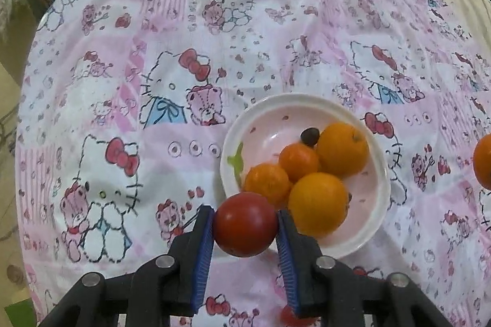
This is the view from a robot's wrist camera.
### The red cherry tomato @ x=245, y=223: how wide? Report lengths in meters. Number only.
0.029

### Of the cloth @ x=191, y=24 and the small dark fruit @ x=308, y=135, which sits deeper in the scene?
cloth

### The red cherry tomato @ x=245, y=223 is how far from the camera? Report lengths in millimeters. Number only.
106

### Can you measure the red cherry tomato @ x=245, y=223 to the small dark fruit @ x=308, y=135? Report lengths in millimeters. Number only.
203

